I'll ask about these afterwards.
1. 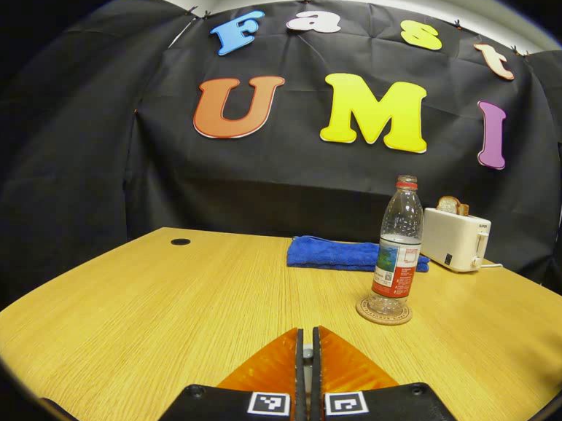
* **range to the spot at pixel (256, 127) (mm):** 636
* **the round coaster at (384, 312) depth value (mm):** 261
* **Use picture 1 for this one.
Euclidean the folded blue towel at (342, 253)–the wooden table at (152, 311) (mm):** 375
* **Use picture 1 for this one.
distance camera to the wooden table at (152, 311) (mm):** 231
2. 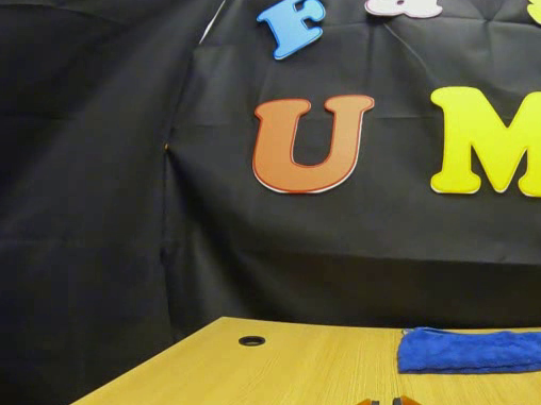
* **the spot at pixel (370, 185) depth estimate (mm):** 669
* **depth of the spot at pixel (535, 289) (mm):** 487
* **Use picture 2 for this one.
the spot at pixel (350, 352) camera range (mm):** 494
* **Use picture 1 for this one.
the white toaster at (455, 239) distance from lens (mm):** 417
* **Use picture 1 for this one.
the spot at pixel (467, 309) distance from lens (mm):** 249
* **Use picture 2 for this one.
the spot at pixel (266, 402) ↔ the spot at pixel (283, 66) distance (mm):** 873
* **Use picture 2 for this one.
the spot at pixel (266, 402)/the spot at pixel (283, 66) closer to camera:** spot at pixel (266, 402)
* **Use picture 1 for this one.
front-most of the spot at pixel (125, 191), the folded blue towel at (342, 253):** folded blue towel at (342, 253)
